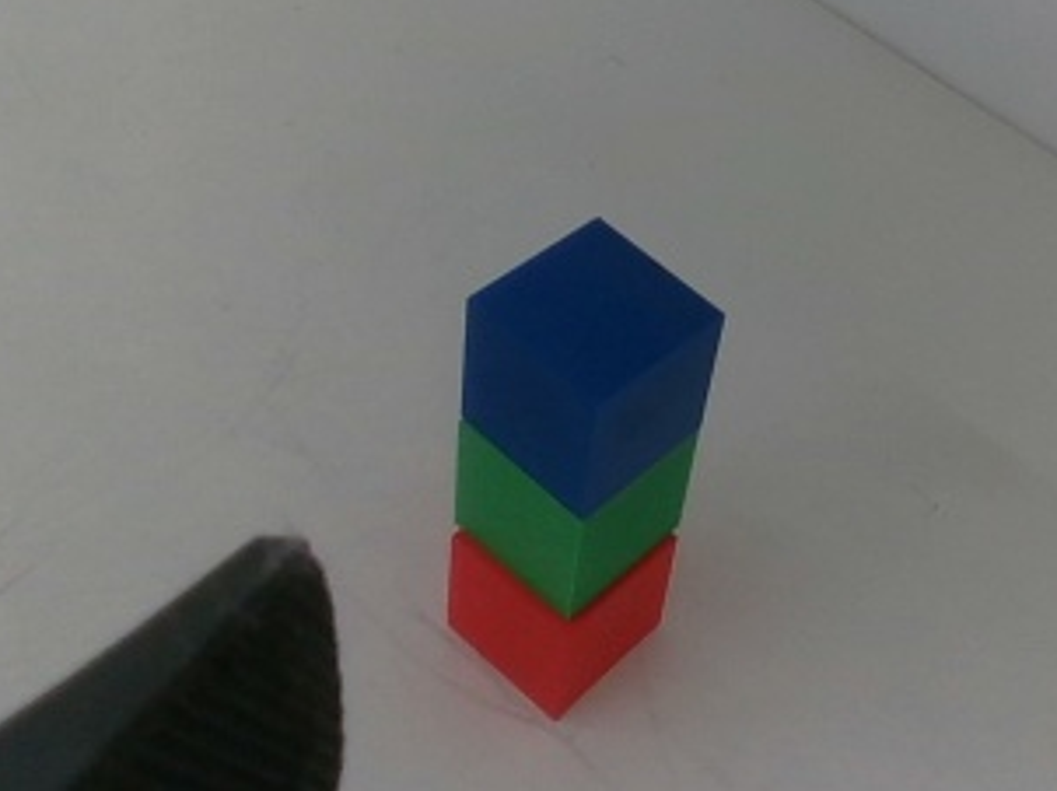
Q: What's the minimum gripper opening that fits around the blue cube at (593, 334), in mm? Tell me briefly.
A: Approximately 70 millimetres.
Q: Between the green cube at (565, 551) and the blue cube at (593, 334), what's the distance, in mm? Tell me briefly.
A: Best guess: 70 millimetres.
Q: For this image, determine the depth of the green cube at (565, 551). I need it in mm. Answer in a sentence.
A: The green cube at (565, 551) sits about 443 millimetres away.
